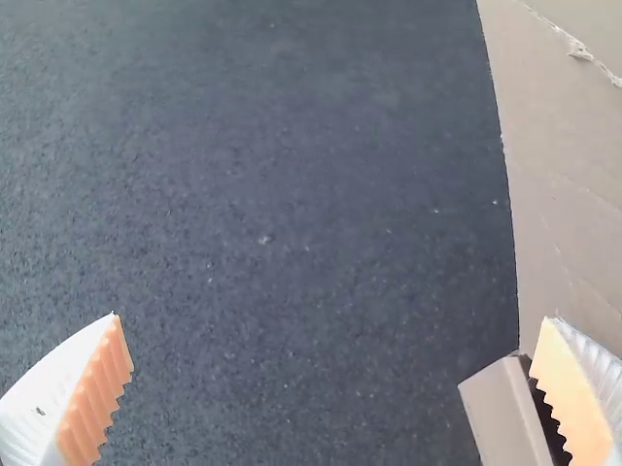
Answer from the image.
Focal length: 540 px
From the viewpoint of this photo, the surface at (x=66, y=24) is 14.2 inches away.
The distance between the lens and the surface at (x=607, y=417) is 3.5 inches.
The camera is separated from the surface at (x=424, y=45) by 13.1 inches.
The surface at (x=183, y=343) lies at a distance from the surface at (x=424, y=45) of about 9.4 inches.
